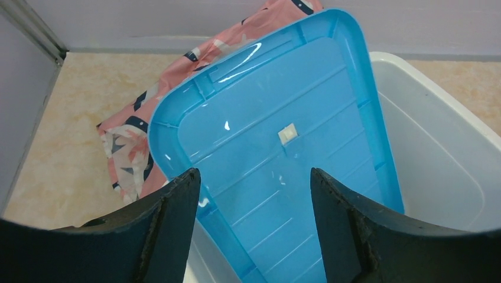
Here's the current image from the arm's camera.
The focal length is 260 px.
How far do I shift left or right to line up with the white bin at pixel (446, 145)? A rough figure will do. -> 9 inches right
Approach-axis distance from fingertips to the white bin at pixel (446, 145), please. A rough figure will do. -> 4 inches
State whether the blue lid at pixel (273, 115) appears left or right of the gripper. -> Right
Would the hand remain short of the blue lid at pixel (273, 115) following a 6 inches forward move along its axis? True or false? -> False
